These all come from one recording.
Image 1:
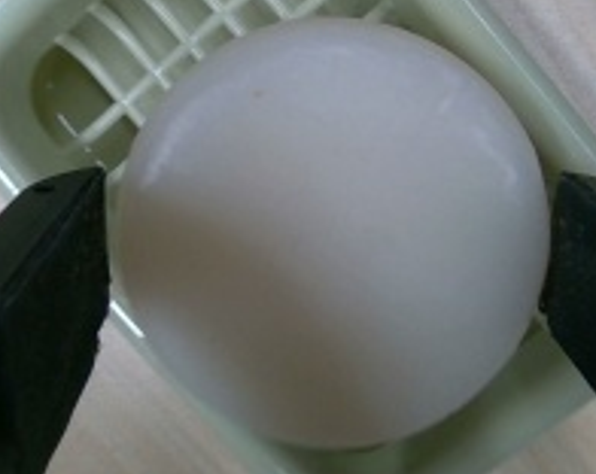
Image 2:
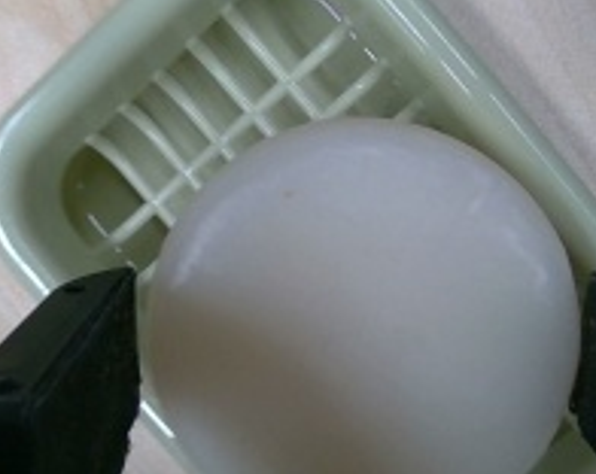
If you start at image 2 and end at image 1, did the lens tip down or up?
down

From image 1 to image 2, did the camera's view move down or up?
up

